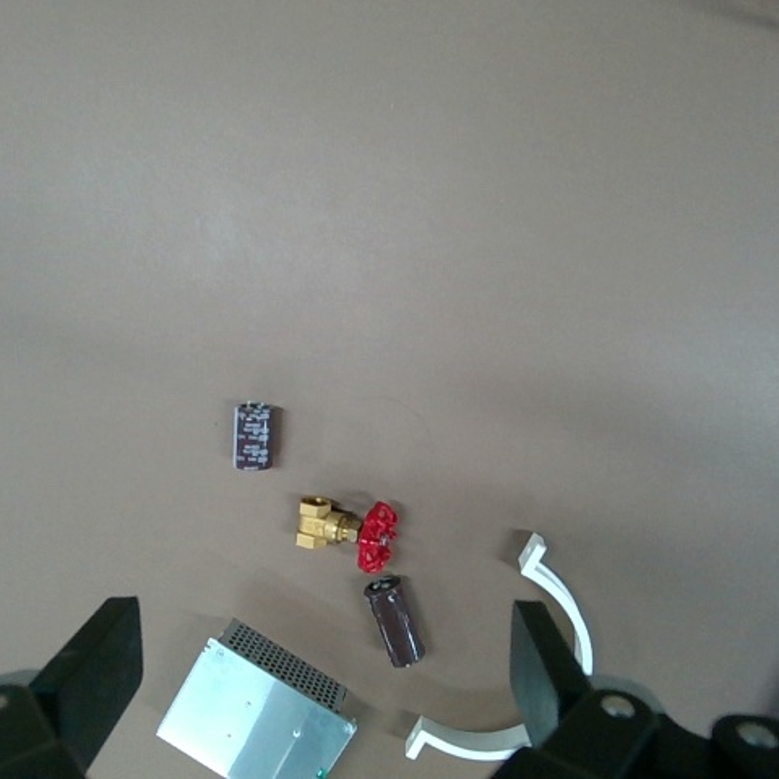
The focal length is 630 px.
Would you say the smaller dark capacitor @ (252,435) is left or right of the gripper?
left

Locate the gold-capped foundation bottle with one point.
No gold-capped foundation bottle visible.

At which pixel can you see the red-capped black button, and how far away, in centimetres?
Not in this picture.

